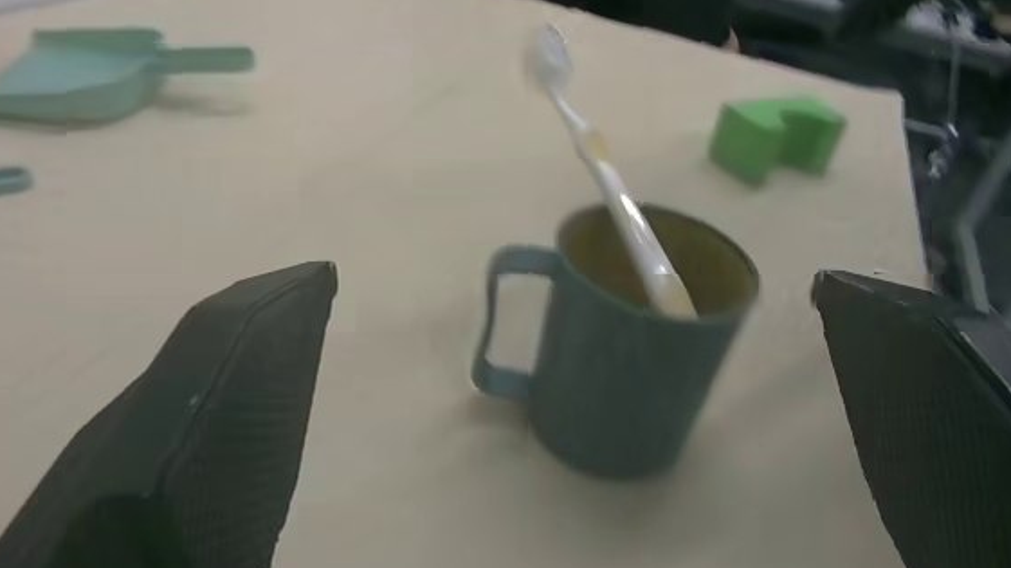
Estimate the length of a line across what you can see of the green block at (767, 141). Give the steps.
True size ≈ 10.4 cm
Edge pixels: (710, 146), (841, 136)
Size in the image = √((841 − 710)² + (146 − 136)²) = 131 px
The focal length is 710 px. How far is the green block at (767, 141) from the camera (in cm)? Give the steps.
Distance = focal length × true size ÷ size in the image = 710 × 10.4 ÷ 131 = 56.4 cm
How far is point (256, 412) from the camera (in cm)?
7.2
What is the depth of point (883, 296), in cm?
8.5
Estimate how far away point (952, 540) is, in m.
0.07
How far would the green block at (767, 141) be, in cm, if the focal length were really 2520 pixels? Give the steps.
Distance = focal length × true size ÷ size in the image = 2520 × 10.4 ÷ 131 = 200.1 cm
